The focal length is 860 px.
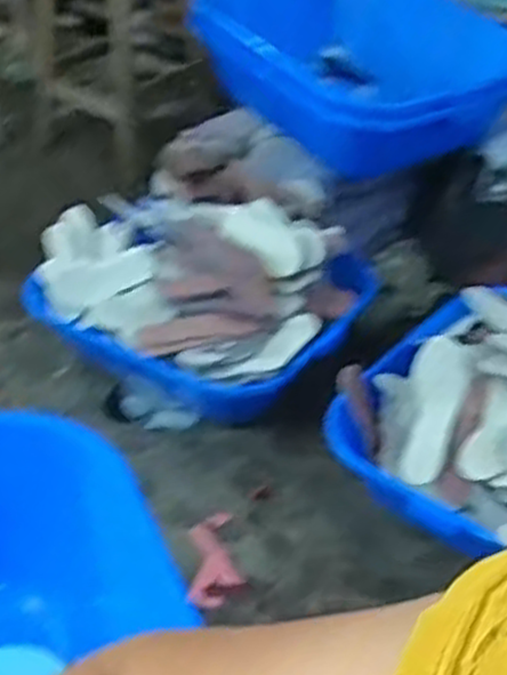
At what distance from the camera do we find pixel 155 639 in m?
0.315

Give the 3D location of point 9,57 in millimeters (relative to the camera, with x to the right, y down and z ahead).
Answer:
(-730, -826, 2648)

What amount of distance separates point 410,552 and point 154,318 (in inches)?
24.55

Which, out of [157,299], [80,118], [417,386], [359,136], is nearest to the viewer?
[417,386]

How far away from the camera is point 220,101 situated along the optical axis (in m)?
2.239

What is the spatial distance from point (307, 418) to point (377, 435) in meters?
0.168

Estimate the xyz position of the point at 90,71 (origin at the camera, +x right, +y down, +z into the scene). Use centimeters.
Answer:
(-45.2, -72.6, 245.5)

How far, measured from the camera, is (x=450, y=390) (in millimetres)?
1356

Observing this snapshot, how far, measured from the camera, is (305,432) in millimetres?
1539

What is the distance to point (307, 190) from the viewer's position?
70.76 inches

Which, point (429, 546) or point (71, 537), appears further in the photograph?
point (429, 546)

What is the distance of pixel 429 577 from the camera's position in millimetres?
1415

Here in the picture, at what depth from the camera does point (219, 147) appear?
2.053 meters

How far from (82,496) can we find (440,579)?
858 millimetres

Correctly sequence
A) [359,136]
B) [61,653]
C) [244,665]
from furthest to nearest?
[359,136] → [61,653] → [244,665]

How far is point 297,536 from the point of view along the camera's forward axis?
1.454 metres

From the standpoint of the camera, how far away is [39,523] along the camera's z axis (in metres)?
0.765

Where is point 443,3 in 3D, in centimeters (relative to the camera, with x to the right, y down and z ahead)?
(38.6, -67.5, 188.1)

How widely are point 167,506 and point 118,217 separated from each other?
628mm

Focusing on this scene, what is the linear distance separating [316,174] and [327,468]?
0.616 meters

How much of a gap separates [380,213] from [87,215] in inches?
24.48

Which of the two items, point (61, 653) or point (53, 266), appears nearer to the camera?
point (61, 653)
